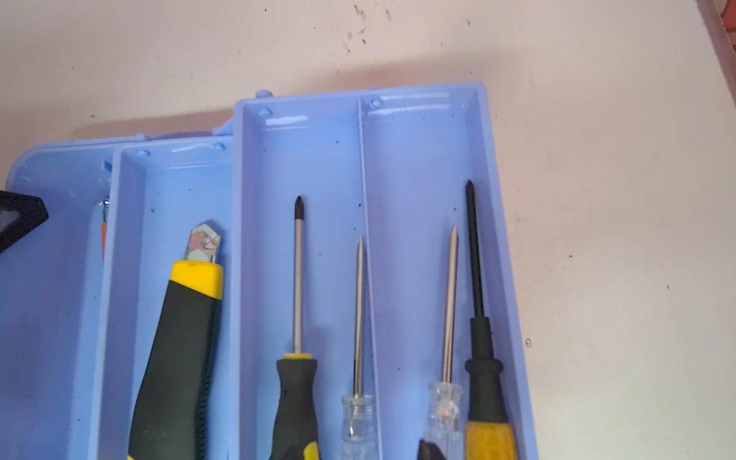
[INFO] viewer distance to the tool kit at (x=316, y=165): 21.4 centimetres
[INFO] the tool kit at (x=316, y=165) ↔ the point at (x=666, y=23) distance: 35.3 centimetres
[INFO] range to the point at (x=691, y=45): 34.5 centimetres
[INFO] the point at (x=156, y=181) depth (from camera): 23.4 centimetres
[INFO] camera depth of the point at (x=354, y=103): 20.5 centimetres
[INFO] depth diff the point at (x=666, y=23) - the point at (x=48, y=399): 11.6 centimetres
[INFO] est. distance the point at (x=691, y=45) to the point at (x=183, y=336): 46.0 centimetres
